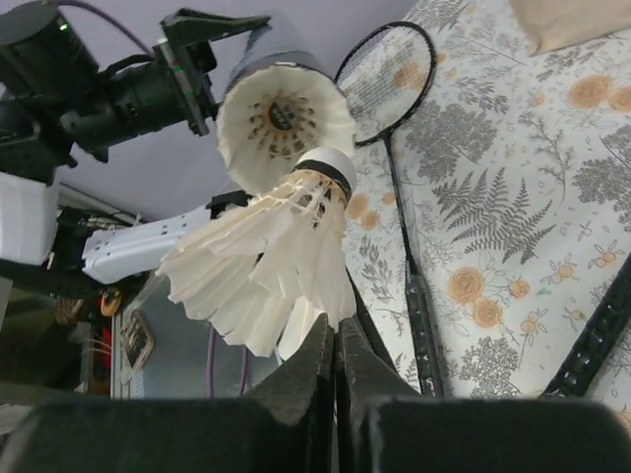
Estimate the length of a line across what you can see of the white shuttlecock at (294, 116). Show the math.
Physical size ≈ 6.3 cm
Opposite edges: (220, 149), (343, 95)
Size in pixels = √((343 − 220)² + (149 − 95)²) = 134 px
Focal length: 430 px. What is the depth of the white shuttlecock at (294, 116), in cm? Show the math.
Depth = focal length × physical size ÷ size in pixels = 430 × 6.3 ÷ 134 = 20.2 cm
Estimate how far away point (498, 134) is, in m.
0.493
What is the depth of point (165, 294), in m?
0.885
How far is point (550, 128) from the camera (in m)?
0.453
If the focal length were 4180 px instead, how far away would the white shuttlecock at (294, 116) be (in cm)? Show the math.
Depth = focal length × physical size ÷ size in pixels = 4180 × 6.3 ÷ 134 = 196.5 cm
